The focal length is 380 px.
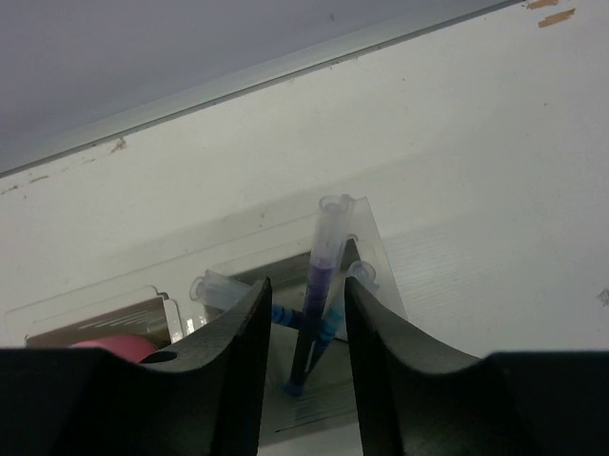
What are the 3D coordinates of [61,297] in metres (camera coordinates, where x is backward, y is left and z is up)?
(-0.181, 0.123, -0.031)

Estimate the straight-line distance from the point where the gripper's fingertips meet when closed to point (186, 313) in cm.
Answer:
6.2

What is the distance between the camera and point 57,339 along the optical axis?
0.181m

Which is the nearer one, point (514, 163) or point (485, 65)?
point (514, 163)

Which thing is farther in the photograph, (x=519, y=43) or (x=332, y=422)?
(x=519, y=43)

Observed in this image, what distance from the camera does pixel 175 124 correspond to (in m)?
0.347

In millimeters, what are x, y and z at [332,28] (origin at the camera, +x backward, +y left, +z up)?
(-347, -19, 193)

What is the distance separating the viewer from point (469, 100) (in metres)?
0.312

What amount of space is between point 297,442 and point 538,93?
0.319m

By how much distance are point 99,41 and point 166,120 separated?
8.0cm

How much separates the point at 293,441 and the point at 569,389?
14.6 centimetres

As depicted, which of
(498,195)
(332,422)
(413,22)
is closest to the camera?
(332,422)

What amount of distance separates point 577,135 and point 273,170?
0.247 m

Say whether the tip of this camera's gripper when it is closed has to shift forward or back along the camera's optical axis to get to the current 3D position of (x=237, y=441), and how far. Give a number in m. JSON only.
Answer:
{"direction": "back", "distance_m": 0.066}

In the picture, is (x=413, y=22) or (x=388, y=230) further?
(x=413, y=22)

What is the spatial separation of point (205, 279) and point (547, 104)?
0.303m

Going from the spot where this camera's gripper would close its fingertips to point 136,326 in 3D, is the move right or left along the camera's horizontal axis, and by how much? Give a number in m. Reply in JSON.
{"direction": "left", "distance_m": 0.086}

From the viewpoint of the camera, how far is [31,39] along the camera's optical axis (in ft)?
0.914

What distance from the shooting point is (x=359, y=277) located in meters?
0.160

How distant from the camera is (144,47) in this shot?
0.313 meters

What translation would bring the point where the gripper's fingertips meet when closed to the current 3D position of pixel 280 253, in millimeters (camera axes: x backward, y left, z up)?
(-21, 13, 9)

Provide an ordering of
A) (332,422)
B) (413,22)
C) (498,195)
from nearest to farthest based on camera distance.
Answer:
(332,422) → (498,195) → (413,22)

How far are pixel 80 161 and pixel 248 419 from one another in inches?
13.62

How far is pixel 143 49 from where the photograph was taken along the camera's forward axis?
0.315 meters

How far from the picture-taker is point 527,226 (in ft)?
0.934

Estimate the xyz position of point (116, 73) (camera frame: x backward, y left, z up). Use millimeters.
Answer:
(-331, 175, 144)

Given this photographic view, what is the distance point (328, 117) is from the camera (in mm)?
327
